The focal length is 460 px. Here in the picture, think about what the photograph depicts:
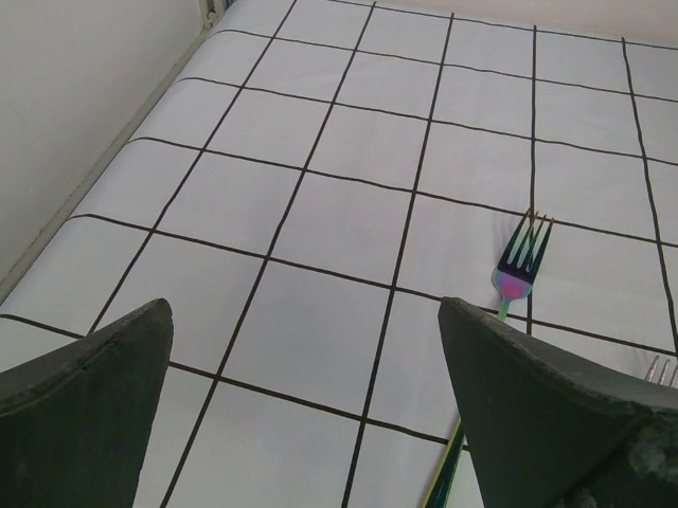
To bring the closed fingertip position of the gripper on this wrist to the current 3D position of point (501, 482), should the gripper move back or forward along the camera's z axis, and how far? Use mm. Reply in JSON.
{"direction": "back", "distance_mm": 43}

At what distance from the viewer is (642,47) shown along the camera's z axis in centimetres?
45.0

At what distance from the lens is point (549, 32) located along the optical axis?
46.0 cm

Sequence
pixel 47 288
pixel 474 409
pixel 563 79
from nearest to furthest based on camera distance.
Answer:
1. pixel 474 409
2. pixel 47 288
3. pixel 563 79

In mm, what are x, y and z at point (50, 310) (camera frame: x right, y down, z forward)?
(-174, 34, 263)

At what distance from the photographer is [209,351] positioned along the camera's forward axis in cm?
25.3

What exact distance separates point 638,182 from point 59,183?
1.460 feet

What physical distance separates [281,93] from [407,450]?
0.978 ft

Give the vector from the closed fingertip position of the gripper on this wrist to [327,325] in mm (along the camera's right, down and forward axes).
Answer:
(4, 24, 117)

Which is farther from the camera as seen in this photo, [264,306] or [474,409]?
[264,306]

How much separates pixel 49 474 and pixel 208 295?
0.20 metres

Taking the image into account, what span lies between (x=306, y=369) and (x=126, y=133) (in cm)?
26.5

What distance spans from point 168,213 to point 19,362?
0.13 metres

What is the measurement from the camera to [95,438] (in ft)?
0.30

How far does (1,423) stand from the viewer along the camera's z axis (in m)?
0.06

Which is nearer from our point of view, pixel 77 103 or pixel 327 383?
pixel 327 383

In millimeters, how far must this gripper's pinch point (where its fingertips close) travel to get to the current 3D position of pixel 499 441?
69

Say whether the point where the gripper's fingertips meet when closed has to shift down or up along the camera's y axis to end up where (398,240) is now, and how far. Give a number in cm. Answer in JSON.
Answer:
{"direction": "up", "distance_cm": 2.7}

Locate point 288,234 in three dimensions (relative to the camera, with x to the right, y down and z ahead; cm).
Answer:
(-3.4, -1.3, 30.3)

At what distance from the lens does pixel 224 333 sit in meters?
0.26

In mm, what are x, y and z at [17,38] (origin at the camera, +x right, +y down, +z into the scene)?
(-216, -145, 291)

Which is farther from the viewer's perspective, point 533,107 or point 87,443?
point 533,107

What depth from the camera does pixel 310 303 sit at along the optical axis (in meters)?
0.27

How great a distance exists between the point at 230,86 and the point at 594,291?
322 millimetres

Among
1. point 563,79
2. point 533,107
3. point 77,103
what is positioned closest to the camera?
point 77,103

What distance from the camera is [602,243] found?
0.31 meters

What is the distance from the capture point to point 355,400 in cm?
24.2
